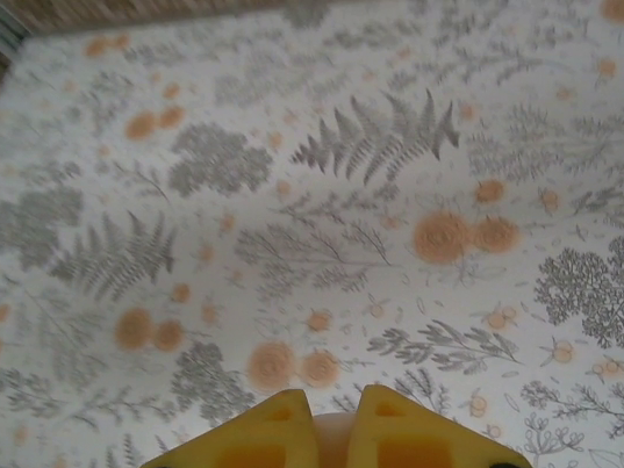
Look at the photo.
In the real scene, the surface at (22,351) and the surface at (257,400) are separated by 0.267 m, point to point.
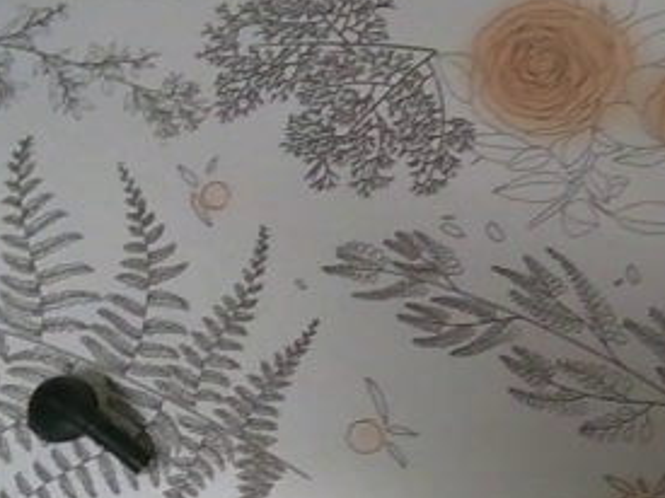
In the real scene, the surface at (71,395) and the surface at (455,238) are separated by 0.099 m, point to point.
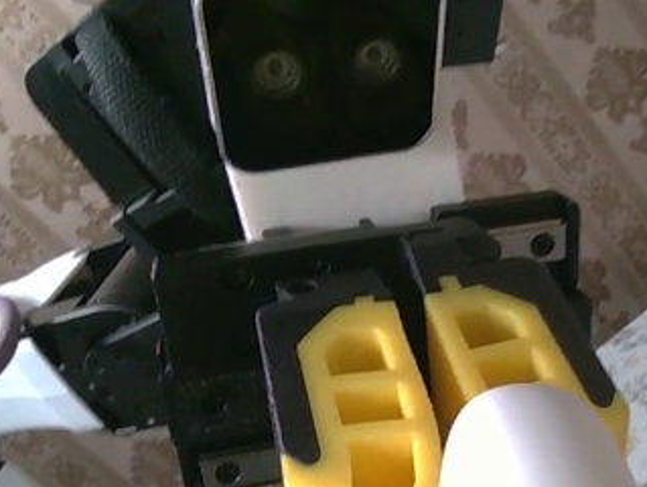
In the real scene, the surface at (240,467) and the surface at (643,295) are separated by 0.676 m, point to point.
